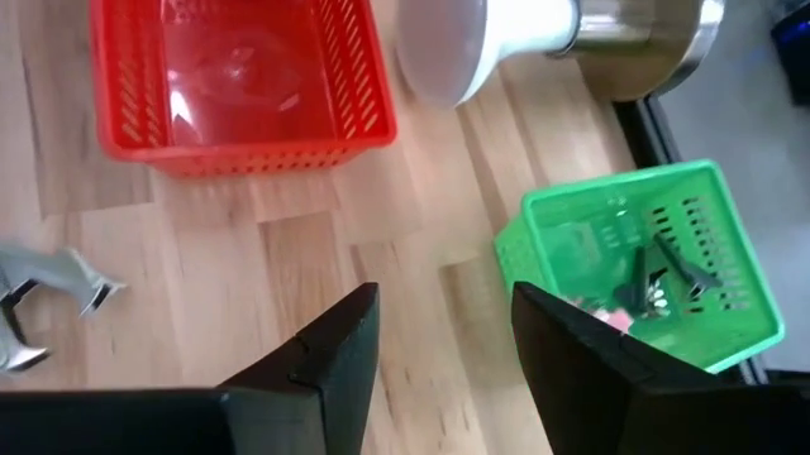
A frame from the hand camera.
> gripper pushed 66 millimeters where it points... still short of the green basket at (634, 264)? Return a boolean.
true
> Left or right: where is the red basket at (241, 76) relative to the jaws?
left
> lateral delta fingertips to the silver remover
151 millimeters to the left
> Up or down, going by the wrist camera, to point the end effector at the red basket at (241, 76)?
up
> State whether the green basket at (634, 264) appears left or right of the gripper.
right
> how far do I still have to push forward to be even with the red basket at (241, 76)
146 millimeters
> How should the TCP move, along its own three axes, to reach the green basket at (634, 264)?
144 millimeters to the right, then 69 millimeters down, then 163 millimeters forward
